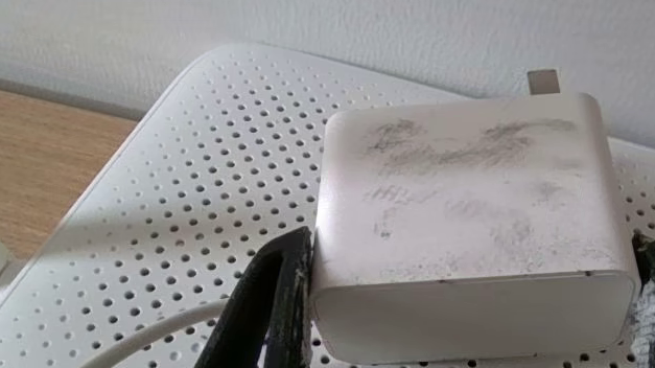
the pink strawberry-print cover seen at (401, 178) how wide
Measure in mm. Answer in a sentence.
I don't see the pink strawberry-print cover anywhere in the frame.
gripper aperture needed for the adapter seen at (474, 214)? Measure in mm. Tell me briefly.
57mm or so.
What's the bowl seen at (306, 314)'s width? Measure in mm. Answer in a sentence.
I can't tell, because I don't see any bowl.
